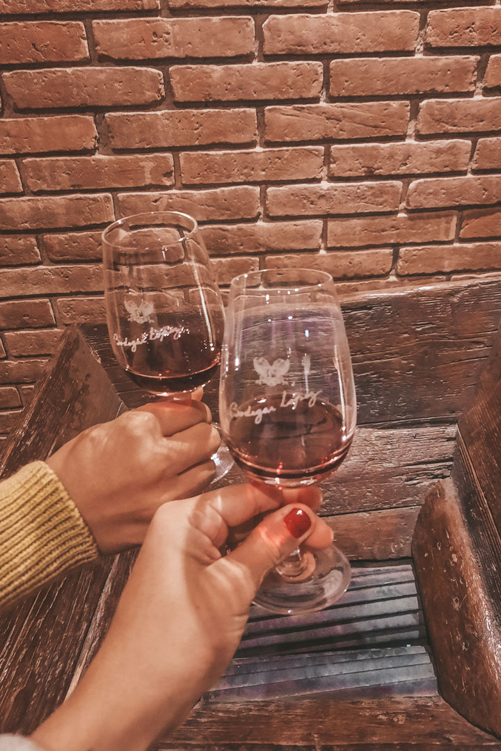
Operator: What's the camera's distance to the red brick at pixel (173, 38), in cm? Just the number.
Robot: 84.8
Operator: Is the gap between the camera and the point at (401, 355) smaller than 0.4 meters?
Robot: Nope
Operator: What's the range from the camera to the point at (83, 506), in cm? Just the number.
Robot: 48.9
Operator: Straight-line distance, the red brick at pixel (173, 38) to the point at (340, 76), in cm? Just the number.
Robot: 22.8
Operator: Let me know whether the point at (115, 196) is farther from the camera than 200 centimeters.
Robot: Nope
